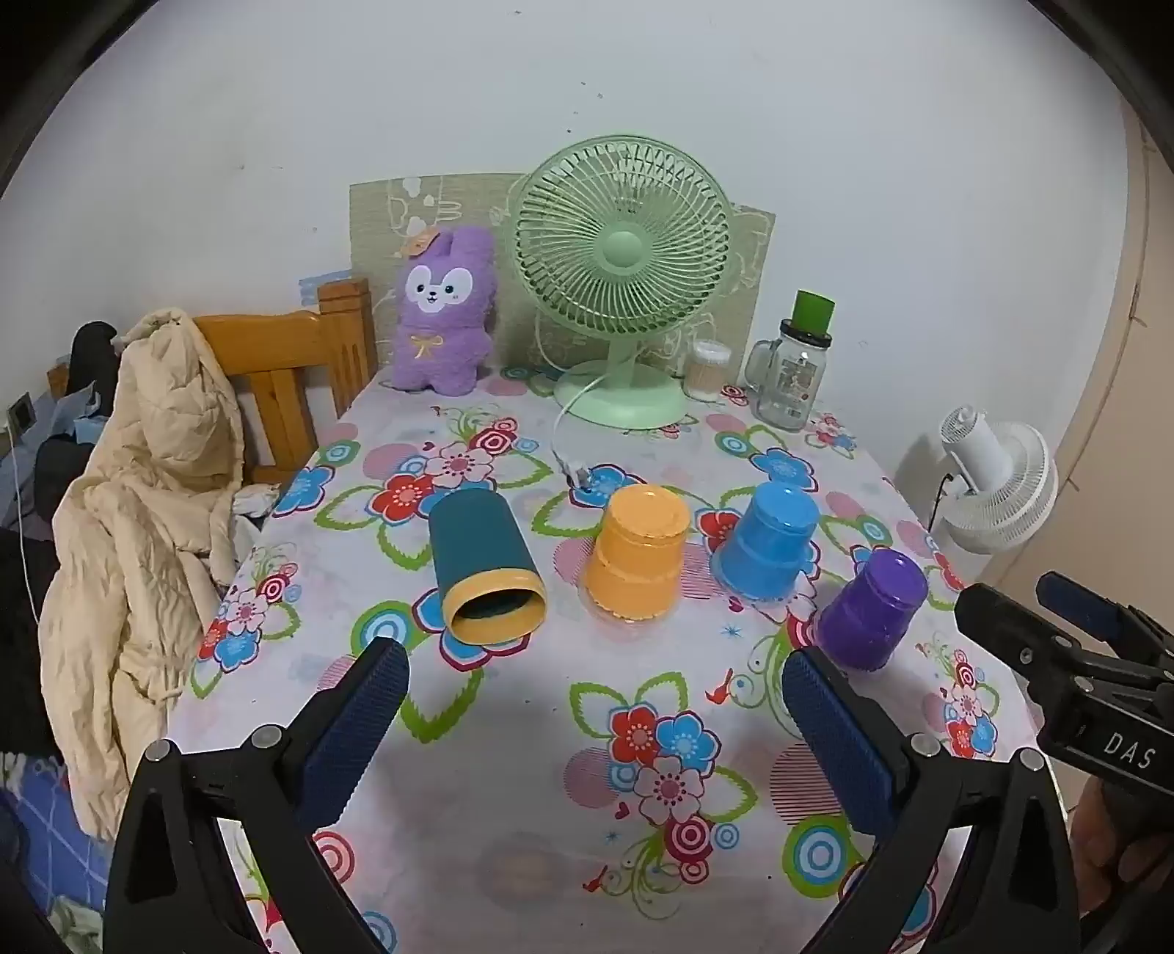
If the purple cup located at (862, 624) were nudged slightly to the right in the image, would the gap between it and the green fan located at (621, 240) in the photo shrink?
no
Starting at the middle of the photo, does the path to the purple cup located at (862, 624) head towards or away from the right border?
towards
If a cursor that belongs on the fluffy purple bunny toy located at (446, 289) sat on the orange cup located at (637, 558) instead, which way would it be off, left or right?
right
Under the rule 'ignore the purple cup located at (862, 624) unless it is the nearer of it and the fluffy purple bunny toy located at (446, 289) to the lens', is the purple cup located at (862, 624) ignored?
no
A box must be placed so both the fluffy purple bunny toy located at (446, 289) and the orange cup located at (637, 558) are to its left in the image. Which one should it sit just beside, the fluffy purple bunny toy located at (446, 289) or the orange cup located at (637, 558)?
the orange cup
